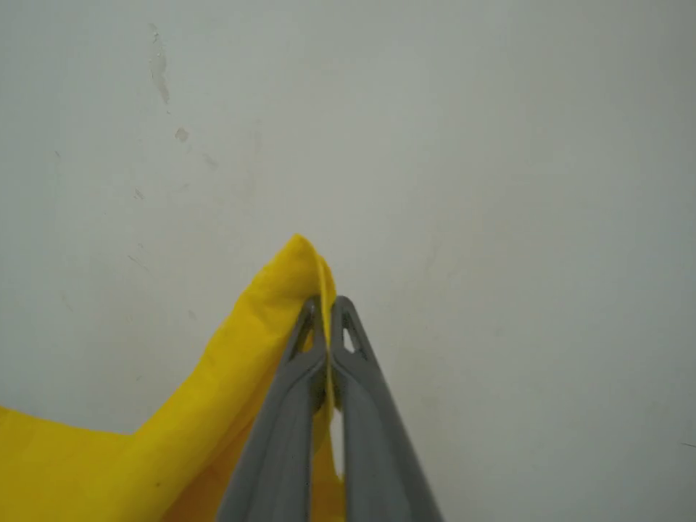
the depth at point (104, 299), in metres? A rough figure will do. The camera is 0.50 metres from point (104, 299).
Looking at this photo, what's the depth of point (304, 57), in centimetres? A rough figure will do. Approximately 40 centimetres.
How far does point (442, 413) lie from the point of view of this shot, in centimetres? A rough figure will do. Roughly 51 centimetres from the viewpoint.
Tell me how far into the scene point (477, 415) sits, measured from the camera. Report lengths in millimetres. Roughly 508 millimetres.
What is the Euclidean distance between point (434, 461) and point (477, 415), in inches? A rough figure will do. 4 inches
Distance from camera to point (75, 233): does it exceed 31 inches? no
